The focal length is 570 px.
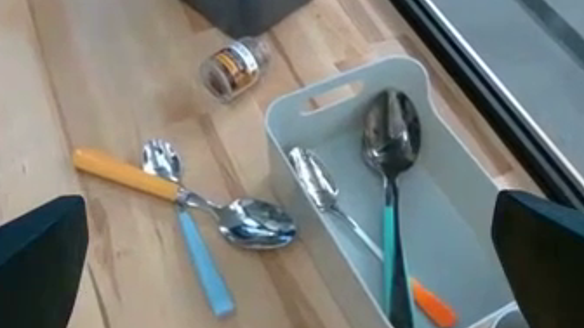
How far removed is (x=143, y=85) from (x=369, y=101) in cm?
20.2

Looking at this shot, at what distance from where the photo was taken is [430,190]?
0.47m

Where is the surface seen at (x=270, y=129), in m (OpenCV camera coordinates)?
(-0.017, -0.026, 0.419)

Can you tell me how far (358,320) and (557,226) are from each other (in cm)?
30.1

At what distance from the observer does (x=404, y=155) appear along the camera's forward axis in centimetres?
44.6

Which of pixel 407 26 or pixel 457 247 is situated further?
pixel 407 26

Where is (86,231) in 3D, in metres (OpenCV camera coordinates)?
(-0.039, 0.013, 0.106)

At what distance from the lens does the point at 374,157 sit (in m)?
0.45

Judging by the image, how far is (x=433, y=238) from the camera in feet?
1.47

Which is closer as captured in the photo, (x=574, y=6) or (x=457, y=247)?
(x=457, y=247)

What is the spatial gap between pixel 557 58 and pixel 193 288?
5.429 ft

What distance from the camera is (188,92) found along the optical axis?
50.4 centimetres

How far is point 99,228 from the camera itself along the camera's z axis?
0.43 metres

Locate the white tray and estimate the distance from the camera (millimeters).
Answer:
(463, 255), 443 millimeters

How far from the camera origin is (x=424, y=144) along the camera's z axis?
1.534 ft

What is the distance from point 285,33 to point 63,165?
245 millimetres

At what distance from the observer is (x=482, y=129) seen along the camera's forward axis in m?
0.51

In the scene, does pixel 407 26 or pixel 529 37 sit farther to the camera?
pixel 529 37
